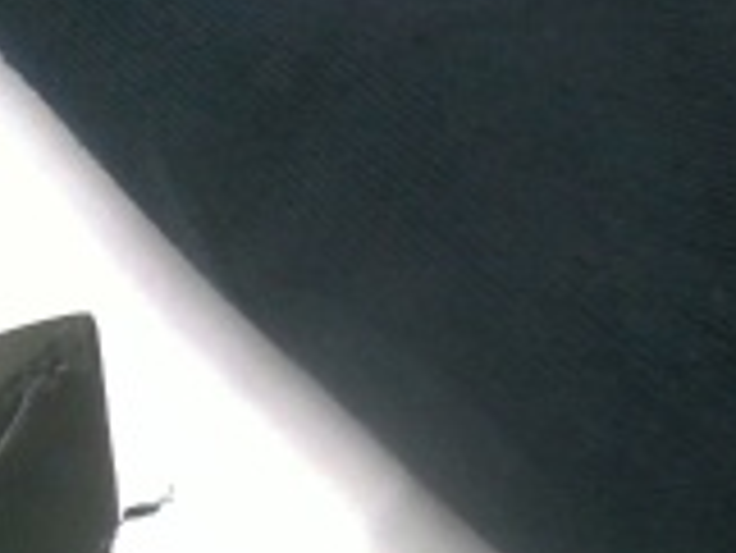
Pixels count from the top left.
I'm trying to figure out if pixel (x=194, y=537) or pixel (x=203, y=308) is closer to the camera. Which?
(a) pixel (x=203, y=308) (b) pixel (x=194, y=537)
(b) pixel (x=194, y=537)
Nearer to camera: pixel (x=413, y=463), or pixel (x=66, y=276)?
(a) pixel (x=66, y=276) (b) pixel (x=413, y=463)
(b) pixel (x=413, y=463)
Please report the distance between the lens and pixel (x=368, y=175).
(a) 76 millimeters (b) 142 millimeters
(b) 142 millimeters
Find the distance between pixel (x=253, y=198) and the camera.
(a) 224 millimeters (b) 147 millimeters
(b) 147 millimeters
Estimate depth: pixel (x=308, y=386).
(a) 231 millimeters (b) 158 millimeters
(b) 158 millimeters
